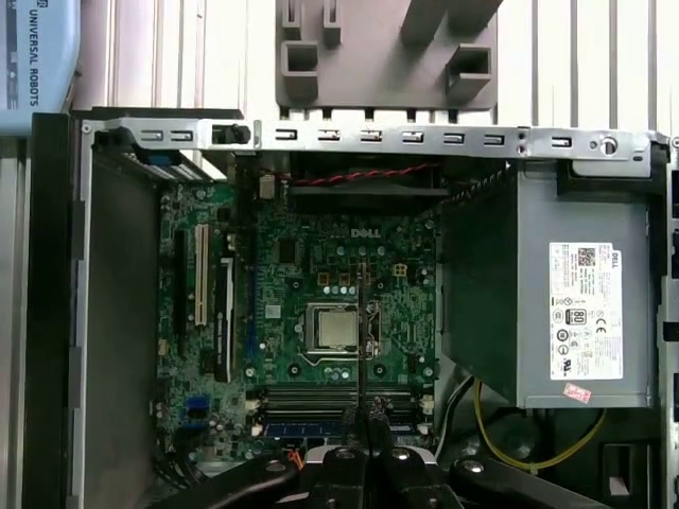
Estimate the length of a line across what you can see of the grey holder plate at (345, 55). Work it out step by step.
Real size ≈ 18.4 cm
Edges: (277, 55), (495, 55)
Size in the image = 495 - 277 = 218 px
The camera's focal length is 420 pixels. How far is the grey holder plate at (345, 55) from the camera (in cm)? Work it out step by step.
Distance from the camera = focal length × real size / size in the image = 420 × 18.4 / 218 = 35.4 cm
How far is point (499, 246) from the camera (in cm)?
26.1
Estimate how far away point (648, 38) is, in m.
0.407
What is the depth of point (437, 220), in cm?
38.4
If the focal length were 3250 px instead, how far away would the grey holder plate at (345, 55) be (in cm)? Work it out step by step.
Distance from the camera = focal length × real size / size in the image = 3250 × 18.4 / 218 = 274.3 cm
